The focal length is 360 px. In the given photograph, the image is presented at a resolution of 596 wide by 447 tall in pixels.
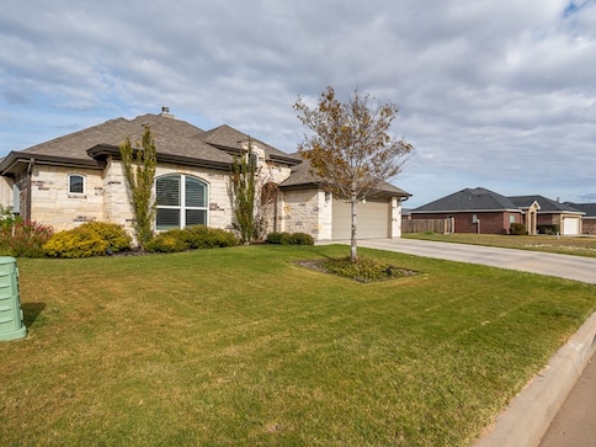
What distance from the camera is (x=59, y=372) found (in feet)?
11.6

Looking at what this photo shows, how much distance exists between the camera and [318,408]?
2.91 m

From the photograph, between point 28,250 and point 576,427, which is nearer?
point 576,427

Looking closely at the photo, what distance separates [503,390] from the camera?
10.8ft

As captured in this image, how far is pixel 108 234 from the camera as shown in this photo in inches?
475

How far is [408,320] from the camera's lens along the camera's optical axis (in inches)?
210

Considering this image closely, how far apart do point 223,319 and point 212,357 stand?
4.34ft

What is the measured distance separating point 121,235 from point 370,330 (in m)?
10.4

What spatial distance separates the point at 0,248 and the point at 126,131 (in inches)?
256

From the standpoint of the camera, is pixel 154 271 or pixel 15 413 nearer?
pixel 15 413

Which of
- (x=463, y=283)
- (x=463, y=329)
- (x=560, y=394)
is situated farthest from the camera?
(x=463, y=283)

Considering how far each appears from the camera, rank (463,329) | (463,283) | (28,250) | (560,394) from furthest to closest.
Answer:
(28,250) > (463,283) > (463,329) > (560,394)

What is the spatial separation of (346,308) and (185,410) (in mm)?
3511

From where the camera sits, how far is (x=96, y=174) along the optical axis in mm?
13924

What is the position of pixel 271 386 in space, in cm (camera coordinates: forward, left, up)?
(328, 24, -150)

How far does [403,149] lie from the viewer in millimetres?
9591

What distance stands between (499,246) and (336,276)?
13389 mm

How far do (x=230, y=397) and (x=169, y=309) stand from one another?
294cm

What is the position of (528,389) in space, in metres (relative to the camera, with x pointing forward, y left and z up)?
(3.40, -2.25, -1.62)

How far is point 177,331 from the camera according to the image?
15.4ft

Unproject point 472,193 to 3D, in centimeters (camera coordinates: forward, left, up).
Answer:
(4232, -2090, 353)

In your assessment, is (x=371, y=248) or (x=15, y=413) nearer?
(x=15, y=413)

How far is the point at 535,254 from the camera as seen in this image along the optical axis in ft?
48.9
